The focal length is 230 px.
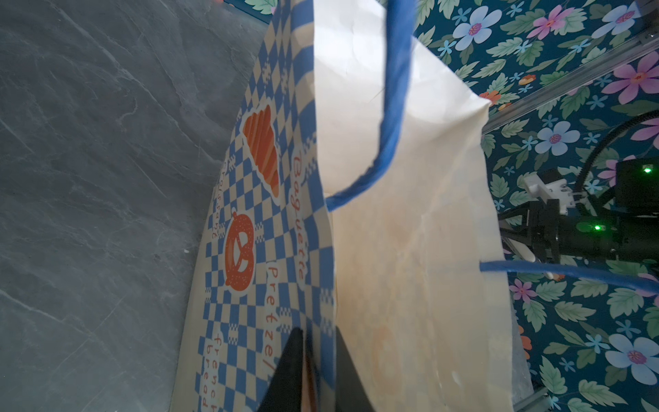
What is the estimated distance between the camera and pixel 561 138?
642mm

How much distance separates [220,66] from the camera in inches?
14.98

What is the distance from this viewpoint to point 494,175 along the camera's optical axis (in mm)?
774

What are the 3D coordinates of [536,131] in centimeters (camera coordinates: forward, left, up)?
(68.6, -64.6, 21.0)

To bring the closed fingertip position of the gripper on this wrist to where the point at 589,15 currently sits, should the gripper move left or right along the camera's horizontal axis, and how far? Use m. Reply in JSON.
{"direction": "right", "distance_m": 0.554}

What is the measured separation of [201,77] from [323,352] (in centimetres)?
40.9

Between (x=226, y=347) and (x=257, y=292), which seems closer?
(x=257, y=292)

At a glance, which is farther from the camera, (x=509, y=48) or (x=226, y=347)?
(x=509, y=48)

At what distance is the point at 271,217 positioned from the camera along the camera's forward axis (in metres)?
0.12

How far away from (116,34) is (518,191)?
0.99 metres

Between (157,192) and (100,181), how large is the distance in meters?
0.06

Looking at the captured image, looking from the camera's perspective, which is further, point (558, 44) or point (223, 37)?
point (558, 44)

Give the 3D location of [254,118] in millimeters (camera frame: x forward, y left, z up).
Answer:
(141, 40, 50)

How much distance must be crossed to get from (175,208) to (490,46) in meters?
0.72

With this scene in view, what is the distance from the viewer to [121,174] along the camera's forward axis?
10.82 inches

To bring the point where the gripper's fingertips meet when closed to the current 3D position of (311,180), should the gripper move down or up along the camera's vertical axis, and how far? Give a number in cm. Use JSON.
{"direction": "up", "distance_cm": 5.9}

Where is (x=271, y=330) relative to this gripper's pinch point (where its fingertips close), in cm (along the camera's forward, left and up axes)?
(1.6, 2.2, -0.4)

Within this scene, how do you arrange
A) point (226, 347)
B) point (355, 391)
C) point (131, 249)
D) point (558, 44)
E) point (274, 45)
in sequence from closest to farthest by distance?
point (355, 391)
point (274, 45)
point (226, 347)
point (131, 249)
point (558, 44)

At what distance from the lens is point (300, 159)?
84 millimetres

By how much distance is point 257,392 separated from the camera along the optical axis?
11.3cm

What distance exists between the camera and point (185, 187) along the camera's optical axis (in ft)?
1.00

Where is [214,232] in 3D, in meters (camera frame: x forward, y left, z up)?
(0.199, 0.090, -0.021)

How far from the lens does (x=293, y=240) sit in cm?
9.7

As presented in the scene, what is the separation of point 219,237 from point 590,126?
2.980 feet

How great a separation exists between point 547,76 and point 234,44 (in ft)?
2.60

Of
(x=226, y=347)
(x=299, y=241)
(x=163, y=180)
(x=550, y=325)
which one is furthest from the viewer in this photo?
(x=550, y=325)

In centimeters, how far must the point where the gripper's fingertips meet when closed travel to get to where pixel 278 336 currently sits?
2.1
